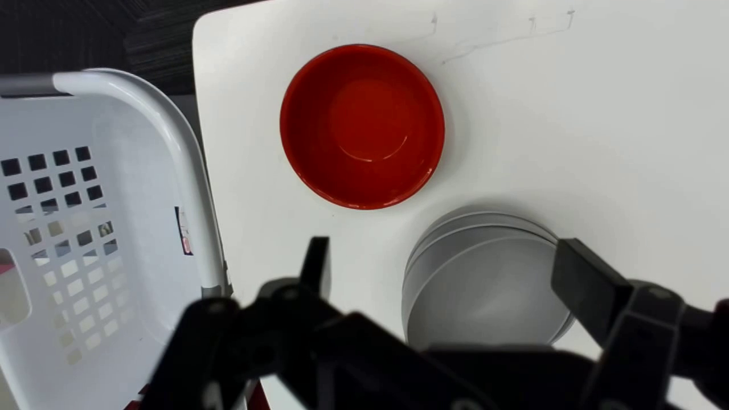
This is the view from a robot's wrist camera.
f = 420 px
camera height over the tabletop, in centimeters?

44.8 cm

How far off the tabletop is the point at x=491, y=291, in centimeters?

1.8 cm

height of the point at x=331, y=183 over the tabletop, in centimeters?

3.8 cm

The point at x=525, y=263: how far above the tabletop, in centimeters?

1.9 cm

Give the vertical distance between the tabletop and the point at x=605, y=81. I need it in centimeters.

0.0 cm

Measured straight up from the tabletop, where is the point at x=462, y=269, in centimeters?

2.0 cm

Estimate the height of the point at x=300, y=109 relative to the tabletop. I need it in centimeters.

3.8 cm

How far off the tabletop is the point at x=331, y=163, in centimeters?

1.8 cm

